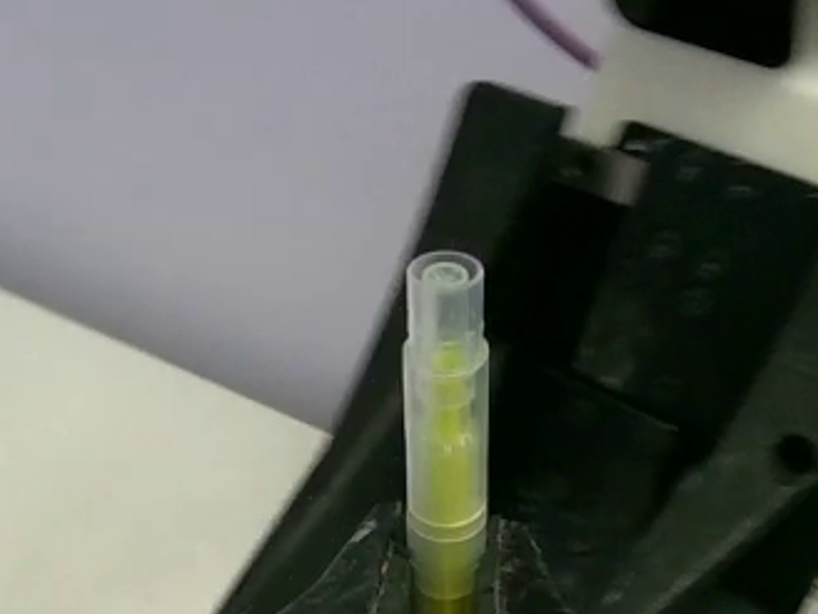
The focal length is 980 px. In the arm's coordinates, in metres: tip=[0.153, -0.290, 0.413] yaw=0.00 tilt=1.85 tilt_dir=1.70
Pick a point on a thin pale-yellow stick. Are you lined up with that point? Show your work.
Thin pale-yellow stick: pixel (447, 460)
Going straight down, the gripper lands: below the picture
Error right in the picture ≈ -0.010 m
Error up in the picture ≈ -0.018 m (as if seen from straight overhead; perspective puts the point's pixel above the landing spot)
Picture right, in the arm's axes = (cos(yaw), sin(yaw)) = (cos(0.00), sin(0.00)) = (1.000, 0.000)
Picture up, in the arm's axes = (-sin(yaw), cos(yaw)) = (0.000, 1.000)
Move = error right × picture right + error up × picture up = -0.010 × (1.000, 0.000) + (-0.018) × (0.000, 1.000) = (-0.010, -0.018) m
Goal = tip + move = (0.153, -0.290) + (-0.010, -0.018) = (0.143, -0.308) m
Distance to move = √((-0.010)² + (-0.018)²) = 0.021 m
Lined up (within 0.02 m)? 0.021 ≥ 0.02, so no
